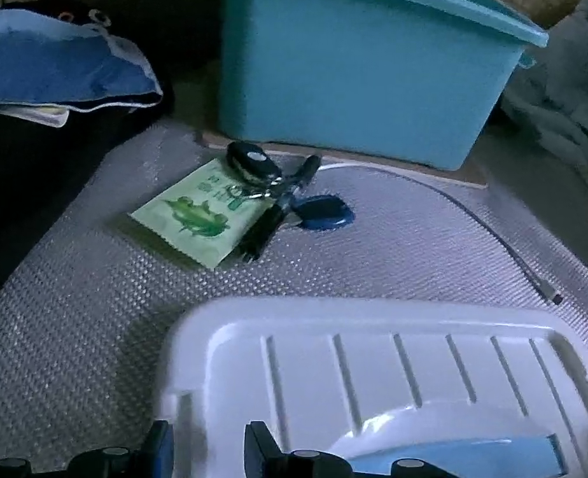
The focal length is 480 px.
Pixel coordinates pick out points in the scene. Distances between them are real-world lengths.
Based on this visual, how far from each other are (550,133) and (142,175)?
0.412 m

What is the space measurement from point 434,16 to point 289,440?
281 millimetres

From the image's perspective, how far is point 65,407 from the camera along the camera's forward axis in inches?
6.84

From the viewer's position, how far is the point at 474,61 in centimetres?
32.5

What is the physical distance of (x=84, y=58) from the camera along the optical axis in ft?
1.076

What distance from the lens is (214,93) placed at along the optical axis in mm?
428

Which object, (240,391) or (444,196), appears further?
(444,196)

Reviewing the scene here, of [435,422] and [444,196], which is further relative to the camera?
[444,196]

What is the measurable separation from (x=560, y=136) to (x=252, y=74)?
13.25 inches

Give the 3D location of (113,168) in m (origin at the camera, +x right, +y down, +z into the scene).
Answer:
(-0.122, -0.051, 0.310)

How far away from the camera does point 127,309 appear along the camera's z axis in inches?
8.69

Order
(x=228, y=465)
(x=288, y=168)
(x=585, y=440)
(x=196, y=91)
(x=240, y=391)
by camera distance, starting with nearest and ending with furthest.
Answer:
(x=228, y=465) < (x=240, y=391) < (x=585, y=440) < (x=288, y=168) < (x=196, y=91)

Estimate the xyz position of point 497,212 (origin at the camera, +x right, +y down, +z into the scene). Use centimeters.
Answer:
(17.5, -2.8, 38.3)

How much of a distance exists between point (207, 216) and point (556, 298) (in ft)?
0.833

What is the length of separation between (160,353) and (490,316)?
0.593 ft

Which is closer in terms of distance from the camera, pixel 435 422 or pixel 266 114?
pixel 435 422

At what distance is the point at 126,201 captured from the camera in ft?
0.935

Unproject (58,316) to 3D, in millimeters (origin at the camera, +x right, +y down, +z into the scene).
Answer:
(-113, 35, 208)

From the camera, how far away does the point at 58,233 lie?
25.0cm

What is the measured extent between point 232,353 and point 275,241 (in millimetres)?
98

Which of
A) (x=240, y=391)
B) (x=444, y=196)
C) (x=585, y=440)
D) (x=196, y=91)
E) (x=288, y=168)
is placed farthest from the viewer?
(x=196, y=91)

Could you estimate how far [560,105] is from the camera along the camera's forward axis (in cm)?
43.9

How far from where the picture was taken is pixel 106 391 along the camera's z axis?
18.5 cm
